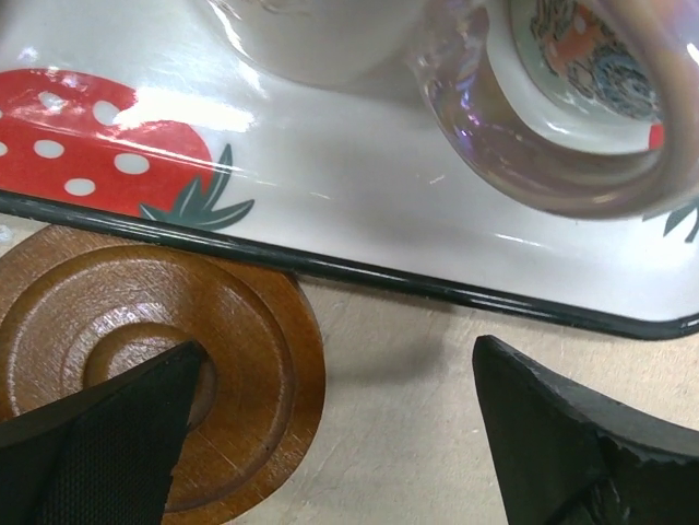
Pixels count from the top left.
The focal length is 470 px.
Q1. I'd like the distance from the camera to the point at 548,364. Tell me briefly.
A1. Depth: 0.171 m.

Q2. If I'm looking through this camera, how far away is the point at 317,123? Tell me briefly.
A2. 0.142 m from the camera.

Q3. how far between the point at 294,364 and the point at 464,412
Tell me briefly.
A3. About 0.067 m.

